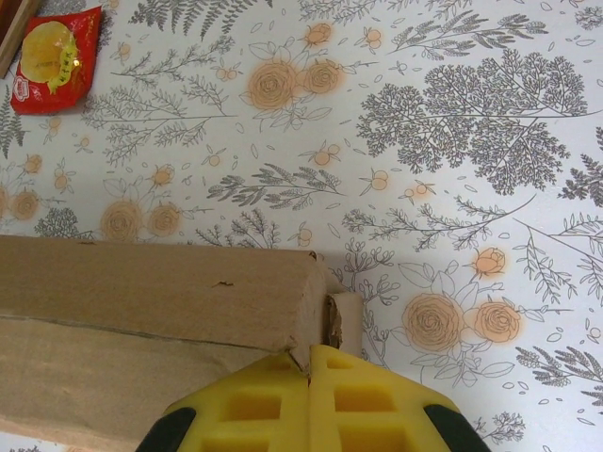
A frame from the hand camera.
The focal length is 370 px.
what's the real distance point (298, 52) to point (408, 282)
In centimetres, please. About 20.3 centimetres, straight-line.
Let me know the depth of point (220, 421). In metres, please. Approximately 0.061 metres.
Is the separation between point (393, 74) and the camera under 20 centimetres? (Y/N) N.
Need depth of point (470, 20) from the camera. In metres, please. The camera is 0.275 metres from point (470, 20).
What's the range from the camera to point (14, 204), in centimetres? Roughly 34.0 centimetres from the viewpoint.
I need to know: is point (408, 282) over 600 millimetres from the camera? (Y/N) N.
